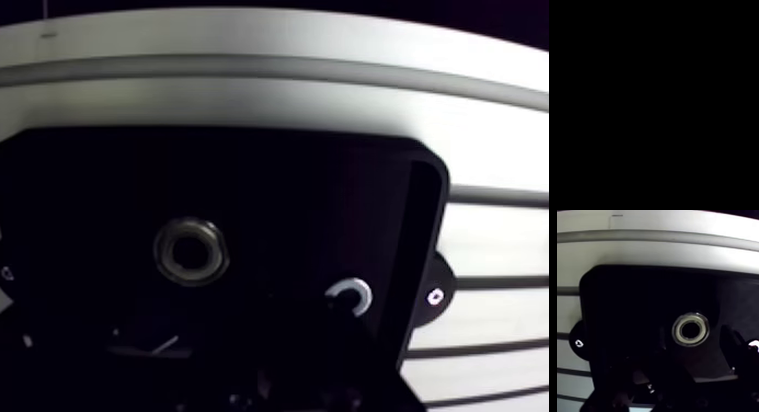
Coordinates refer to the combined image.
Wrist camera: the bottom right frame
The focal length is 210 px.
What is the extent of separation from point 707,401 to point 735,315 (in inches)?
4.72

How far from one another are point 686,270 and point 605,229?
0.242 ft

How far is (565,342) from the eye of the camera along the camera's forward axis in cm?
20.2

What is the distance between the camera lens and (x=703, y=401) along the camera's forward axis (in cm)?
8.0

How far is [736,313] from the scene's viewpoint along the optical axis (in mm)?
182

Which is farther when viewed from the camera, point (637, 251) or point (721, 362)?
point (721, 362)

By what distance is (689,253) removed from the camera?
0.165 meters

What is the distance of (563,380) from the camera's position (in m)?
0.227

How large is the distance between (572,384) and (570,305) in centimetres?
10.9

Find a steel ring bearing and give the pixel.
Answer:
(691, 329)

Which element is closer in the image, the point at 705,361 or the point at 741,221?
the point at 741,221

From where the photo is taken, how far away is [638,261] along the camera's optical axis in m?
0.168

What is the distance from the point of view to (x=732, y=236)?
0.158 metres

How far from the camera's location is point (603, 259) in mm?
167

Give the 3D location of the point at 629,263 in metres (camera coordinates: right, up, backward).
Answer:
(-0.024, 0.040, -0.169)

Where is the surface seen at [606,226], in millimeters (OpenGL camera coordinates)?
(-42, 69, -155)

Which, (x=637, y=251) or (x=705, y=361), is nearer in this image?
(x=637, y=251)

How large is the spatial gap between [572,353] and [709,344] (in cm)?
14.4
